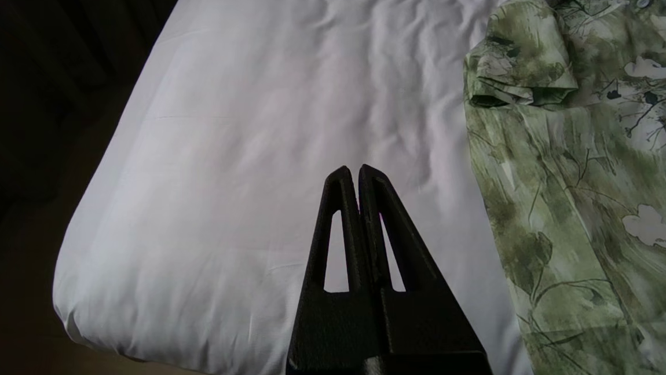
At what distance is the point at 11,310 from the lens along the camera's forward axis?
0.928 m

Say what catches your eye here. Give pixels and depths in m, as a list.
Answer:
- shirt (576, 156): 0.370 m

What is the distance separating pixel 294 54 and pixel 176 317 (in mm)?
334

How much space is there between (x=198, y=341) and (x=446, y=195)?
25.1 centimetres

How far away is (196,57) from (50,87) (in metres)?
1.041

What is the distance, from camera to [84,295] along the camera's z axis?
0.289 meters

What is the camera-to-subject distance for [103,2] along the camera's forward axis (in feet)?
4.126

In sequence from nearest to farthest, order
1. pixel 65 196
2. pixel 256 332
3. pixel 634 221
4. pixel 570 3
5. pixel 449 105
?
pixel 256 332, pixel 634 221, pixel 449 105, pixel 570 3, pixel 65 196

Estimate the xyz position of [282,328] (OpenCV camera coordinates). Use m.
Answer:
(-0.039, 0.108, 0.283)

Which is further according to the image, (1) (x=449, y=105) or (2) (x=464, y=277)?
(1) (x=449, y=105)

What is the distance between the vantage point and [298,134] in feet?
1.299

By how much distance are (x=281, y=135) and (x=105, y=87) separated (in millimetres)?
1416

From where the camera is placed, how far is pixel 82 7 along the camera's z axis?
49.46 inches

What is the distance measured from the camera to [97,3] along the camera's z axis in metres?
1.254

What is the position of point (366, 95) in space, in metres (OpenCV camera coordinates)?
(0.038, -0.106, 0.438)

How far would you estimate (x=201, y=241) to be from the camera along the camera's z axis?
31.5cm

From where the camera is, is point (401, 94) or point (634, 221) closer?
point (634, 221)

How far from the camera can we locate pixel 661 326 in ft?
0.887
